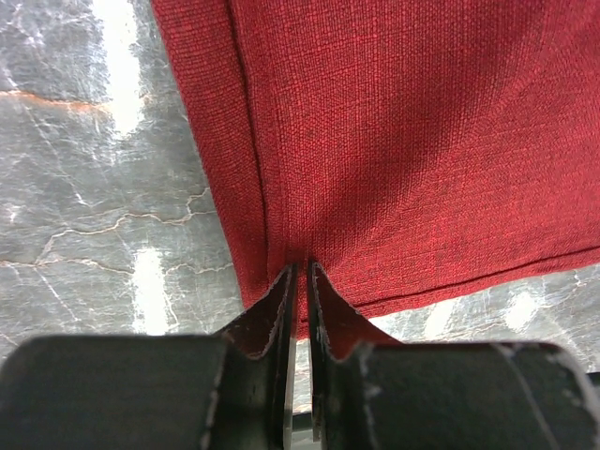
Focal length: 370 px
What is the distance between the camera and point x=89, y=22? In millimetres, please.
about 91 millimeters

Please determine whether point x=564, y=62 is closer to the camera than point x=255, y=328. Return a boolean.
false

Along the viewing direction, how far away is point x=472, y=63? In millimetres, please.
about 112 millimeters

